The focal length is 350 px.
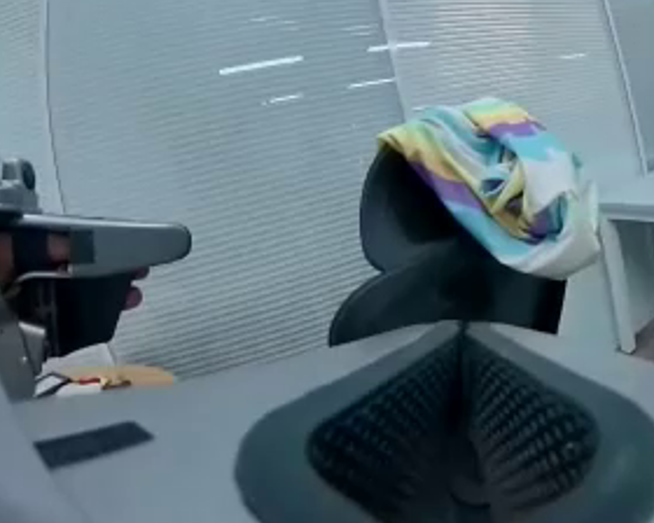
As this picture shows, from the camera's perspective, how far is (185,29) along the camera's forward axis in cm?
91.5

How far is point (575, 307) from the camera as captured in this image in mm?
1232

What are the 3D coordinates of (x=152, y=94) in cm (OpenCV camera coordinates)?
(-51.7, -42.1, 95.9)

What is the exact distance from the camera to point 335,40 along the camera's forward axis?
94.0cm

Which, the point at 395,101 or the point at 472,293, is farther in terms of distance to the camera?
the point at 395,101

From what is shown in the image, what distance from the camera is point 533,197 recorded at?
0.29m

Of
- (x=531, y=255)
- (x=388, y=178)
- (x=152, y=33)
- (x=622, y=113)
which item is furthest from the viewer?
(x=622, y=113)

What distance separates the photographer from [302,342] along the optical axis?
3.773 feet

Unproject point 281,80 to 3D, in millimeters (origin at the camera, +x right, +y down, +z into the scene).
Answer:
(-158, -497, 965)

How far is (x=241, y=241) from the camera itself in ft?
3.51

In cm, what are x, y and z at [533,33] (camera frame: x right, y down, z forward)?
(71.4, -81.5, 94.6)

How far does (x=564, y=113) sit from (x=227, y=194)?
1198 millimetres

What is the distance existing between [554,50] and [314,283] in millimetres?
1207

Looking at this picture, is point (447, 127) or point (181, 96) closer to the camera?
point (447, 127)

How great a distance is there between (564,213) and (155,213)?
40.62 inches

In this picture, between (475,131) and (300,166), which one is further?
(300,166)

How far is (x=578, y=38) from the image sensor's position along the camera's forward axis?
0.95 metres

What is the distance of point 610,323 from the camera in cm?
127.1

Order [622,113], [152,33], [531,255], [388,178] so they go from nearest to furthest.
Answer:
1. [531,255]
2. [388,178]
3. [152,33]
4. [622,113]

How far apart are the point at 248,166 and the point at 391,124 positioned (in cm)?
43.2

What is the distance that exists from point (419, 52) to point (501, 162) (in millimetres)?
850

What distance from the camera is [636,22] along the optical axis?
0.93 metres

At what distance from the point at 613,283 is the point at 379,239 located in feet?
4.32
